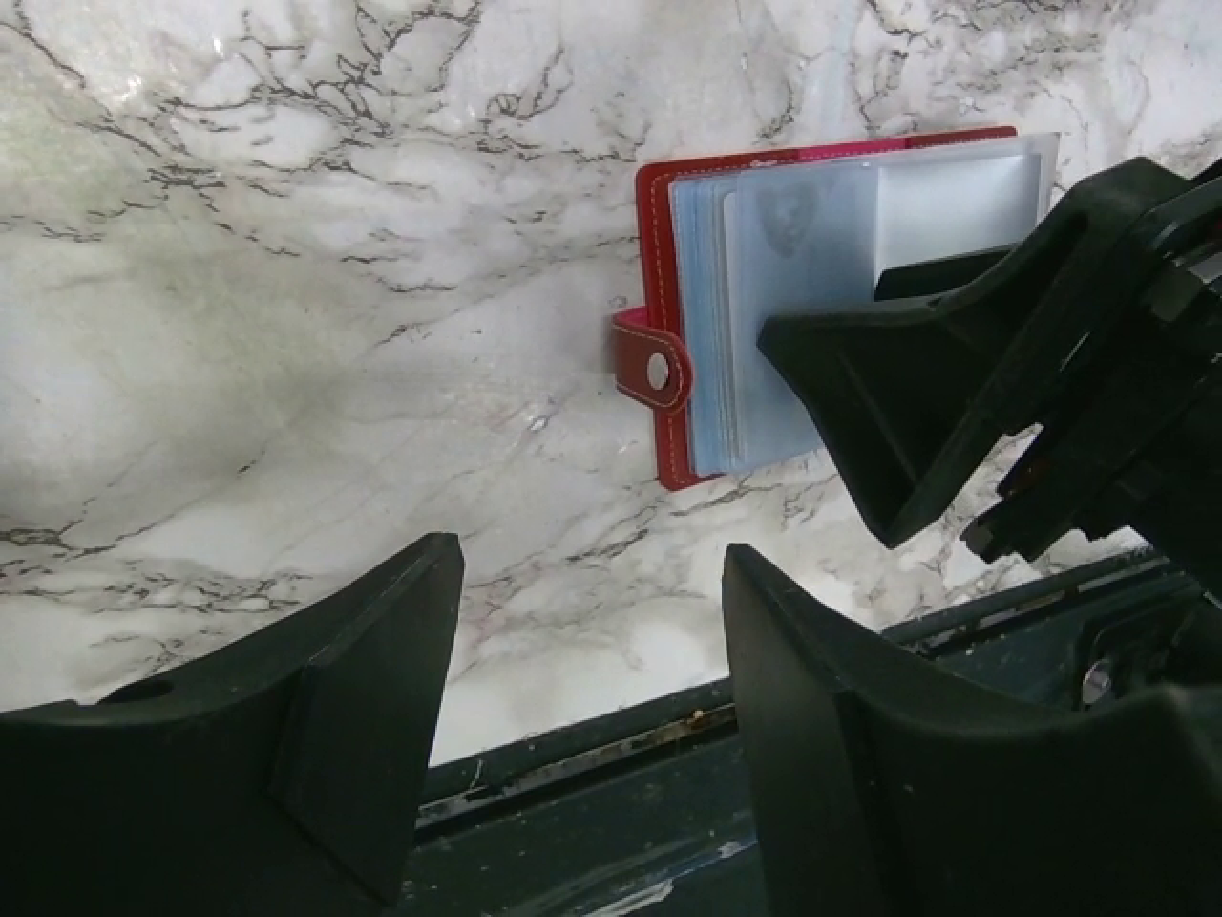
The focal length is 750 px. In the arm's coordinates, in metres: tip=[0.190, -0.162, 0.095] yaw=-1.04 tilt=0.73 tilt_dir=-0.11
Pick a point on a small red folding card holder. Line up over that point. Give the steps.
Small red folding card holder: at (655, 373)
Going straight down, the gripper lands at: (459, 456)
Error right in the picture ~ 0.043 m
Error up in the picture ~ 0.027 m
Picture right, in the arm's axes = (cos(yaw), sin(yaw)) = (cos(-1.04), sin(-1.04)) = (0.506, -0.862)
Picture up, in the arm's axes = (-sin(yaw), cos(yaw)) = (0.862, 0.506)
Move = error right * picture right + error up * picture up = 0.043 * (0.506, -0.862) + 0.027 * (0.862, 0.506) = (0.045, -0.023) m
New position = tip + move = (0.190, -0.162) + (0.045, -0.023) = (0.235, -0.185) m
Length of the move = sqrt(0.045**2 + (-0.023)**2) = 0.051 m
Lined up before moving (within 0.02 m)? 0.051 >= 0.02, so no
